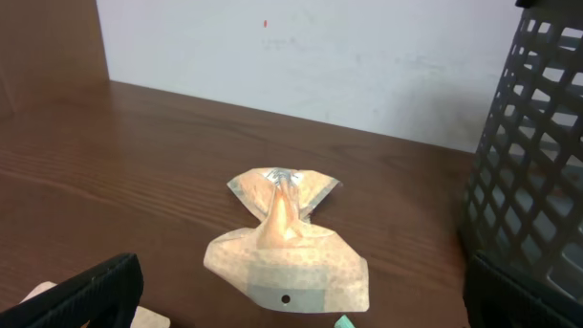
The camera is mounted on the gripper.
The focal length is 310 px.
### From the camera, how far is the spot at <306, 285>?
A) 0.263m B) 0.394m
A) 0.263m

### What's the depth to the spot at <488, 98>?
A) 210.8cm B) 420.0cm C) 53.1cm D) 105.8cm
C) 53.1cm

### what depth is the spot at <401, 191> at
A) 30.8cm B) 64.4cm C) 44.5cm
C) 44.5cm

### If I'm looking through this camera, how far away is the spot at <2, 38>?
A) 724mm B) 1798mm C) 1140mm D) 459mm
D) 459mm

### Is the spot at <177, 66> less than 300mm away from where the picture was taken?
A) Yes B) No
B) No

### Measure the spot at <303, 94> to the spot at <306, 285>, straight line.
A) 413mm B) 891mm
A) 413mm

